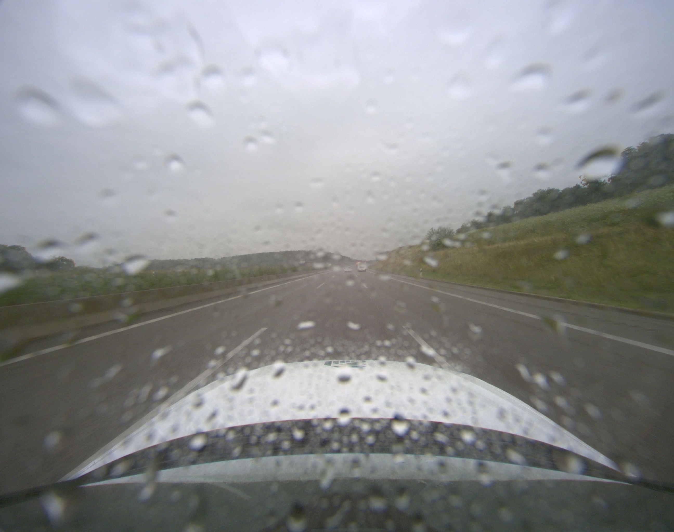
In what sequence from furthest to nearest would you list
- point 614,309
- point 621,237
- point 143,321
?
point 621,237 → point 614,309 → point 143,321

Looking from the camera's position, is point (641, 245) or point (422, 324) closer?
point (422, 324)

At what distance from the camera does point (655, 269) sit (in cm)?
1028

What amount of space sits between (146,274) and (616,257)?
21.8 meters

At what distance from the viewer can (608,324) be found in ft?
19.8

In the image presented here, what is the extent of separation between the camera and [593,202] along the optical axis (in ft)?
104

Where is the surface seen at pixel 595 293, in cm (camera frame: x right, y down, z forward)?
(1124, 127, 1117)

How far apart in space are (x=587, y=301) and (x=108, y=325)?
15676 mm

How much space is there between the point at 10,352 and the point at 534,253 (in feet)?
84.0

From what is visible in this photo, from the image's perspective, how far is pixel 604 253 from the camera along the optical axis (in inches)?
516

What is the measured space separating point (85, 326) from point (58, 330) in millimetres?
639

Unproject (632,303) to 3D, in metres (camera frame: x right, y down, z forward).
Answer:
(9.93, 1.33, 8.60)

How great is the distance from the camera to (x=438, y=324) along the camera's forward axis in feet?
20.9

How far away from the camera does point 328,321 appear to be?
690 centimetres

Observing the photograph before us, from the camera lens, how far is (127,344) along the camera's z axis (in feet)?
16.5

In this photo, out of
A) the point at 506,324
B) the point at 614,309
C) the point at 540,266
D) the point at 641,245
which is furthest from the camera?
the point at 540,266

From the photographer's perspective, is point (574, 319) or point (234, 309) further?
point (234, 309)

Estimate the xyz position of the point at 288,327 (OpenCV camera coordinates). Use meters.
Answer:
(-1.32, 1.56, 6.30)

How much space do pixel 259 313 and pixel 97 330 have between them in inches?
156

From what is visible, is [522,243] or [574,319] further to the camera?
[522,243]

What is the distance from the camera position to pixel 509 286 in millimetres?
16886

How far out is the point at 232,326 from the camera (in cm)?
653

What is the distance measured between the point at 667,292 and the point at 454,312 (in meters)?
8.44
